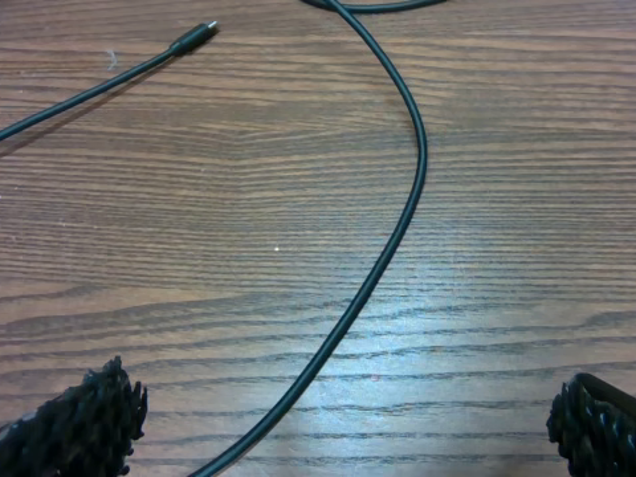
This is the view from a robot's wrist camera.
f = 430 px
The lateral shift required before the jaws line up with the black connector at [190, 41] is 10 cm to the left.
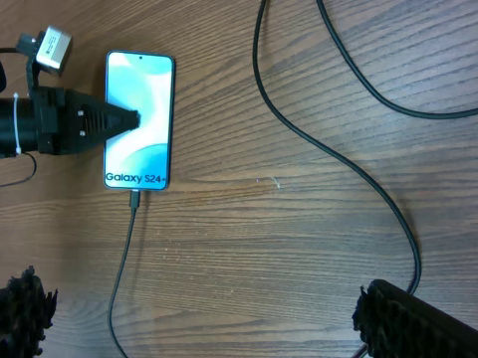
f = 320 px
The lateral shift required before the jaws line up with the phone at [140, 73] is 9 cm to the left.
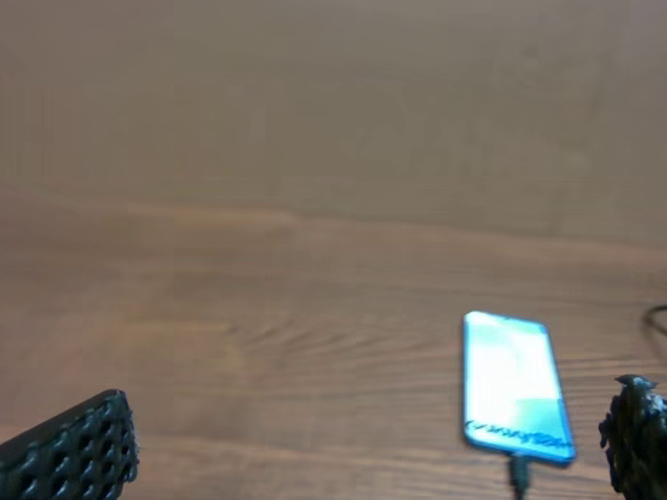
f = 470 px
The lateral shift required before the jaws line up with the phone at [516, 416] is 12 cm to the right.
